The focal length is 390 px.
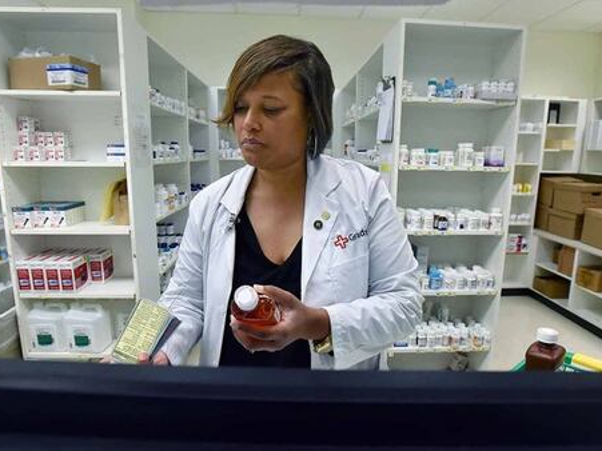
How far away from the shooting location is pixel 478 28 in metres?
2.41

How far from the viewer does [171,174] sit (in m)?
3.64

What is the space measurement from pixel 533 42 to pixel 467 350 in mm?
4570

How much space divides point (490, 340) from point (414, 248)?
0.85m

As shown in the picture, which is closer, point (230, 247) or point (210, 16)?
point (230, 247)

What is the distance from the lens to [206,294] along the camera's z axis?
105cm

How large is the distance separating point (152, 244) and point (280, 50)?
212 cm

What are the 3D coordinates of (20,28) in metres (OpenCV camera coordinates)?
(-1.67, -1.17, 2.33)

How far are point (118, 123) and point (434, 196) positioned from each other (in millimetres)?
2202

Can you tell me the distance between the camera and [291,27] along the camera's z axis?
5.14 m

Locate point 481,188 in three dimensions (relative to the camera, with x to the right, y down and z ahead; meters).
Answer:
(1.31, -0.27, 2.84)

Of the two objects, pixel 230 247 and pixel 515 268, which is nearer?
pixel 230 247

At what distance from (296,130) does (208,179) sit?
12.6ft

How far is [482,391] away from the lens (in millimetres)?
297

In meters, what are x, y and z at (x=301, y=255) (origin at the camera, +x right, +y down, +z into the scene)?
(0.00, 0.08, 1.01)

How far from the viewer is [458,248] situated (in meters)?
2.93

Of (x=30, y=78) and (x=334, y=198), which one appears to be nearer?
(x=334, y=198)

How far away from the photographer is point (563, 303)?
4420 mm

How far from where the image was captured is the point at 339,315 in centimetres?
86

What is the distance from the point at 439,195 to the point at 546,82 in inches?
147

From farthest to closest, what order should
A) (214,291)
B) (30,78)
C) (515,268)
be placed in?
(515,268), (30,78), (214,291)

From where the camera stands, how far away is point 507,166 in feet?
8.32

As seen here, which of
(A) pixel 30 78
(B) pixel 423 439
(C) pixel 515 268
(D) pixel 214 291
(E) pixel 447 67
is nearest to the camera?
(B) pixel 423 439
